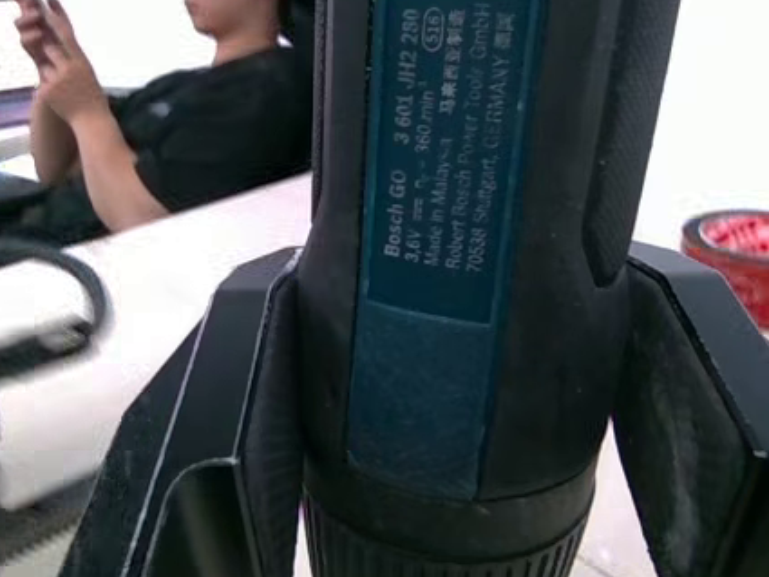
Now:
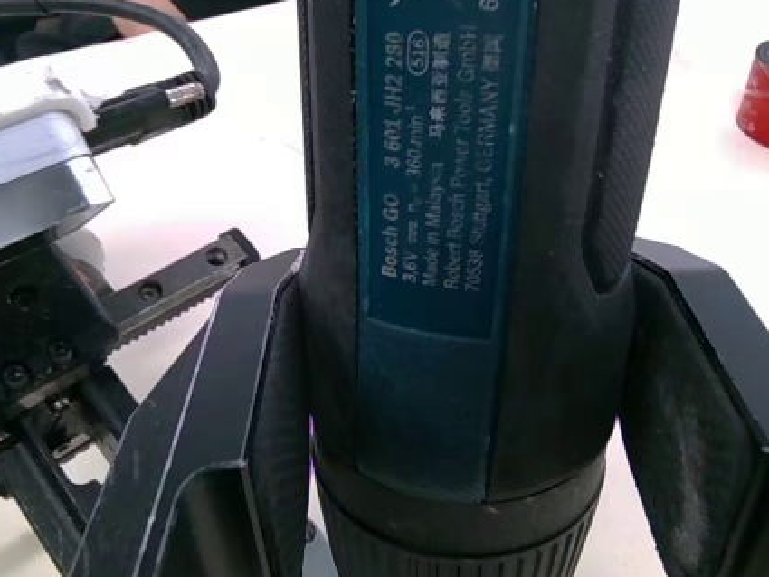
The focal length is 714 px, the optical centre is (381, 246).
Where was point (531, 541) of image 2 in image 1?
on the gripper
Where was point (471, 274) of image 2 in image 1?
moved
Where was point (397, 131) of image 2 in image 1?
moved
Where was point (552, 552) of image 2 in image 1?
on the gripper
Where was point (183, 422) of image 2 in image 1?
on the gripper
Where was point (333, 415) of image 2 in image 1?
on the gripper
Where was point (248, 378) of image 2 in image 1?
on the gripper
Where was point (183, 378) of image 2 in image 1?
on the gripper
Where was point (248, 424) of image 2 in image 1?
on the gripper
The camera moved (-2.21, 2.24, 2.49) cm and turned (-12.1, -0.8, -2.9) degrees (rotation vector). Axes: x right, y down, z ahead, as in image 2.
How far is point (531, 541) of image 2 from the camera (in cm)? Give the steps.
Same point in image 1: it moves with the camera, so can't triangulate
Depth ~ 8.1 cm
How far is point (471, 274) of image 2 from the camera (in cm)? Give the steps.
Same point in image 1: it moved, so can't triangulate
Depth ~ 6.6 cm
